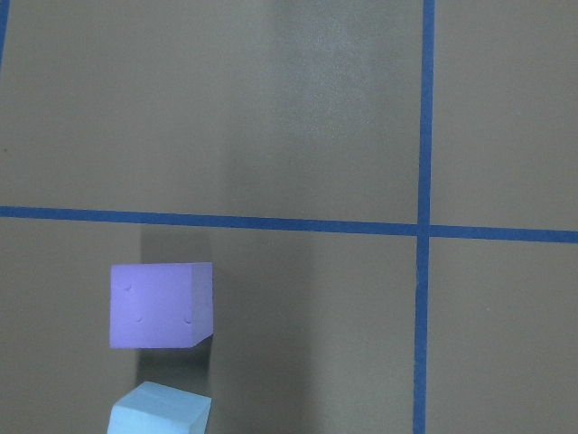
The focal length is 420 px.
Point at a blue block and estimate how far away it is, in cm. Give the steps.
Location: (155, 409)
Endpoints: (113, 407), (209, 407)
Size in the image = 209 - 113 = 96 px
True size: about 7.4 cm
Distance from the camera = focal length * true size / size in the image = 420 * 7.4 / 96 = 32.4 cm
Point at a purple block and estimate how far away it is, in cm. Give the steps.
Location: (161, 302)
Endpoints: (110, 305), (211, 305)
Size in the image = 211 - 110 = 101 px
True size: about 7.8 cm
Distance from the camera = focal length * true size / size in the image = 420 * 7.8 / 101 = 32.4 cm
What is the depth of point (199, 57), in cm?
38.2
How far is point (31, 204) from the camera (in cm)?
38.0
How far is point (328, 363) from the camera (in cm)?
34.9
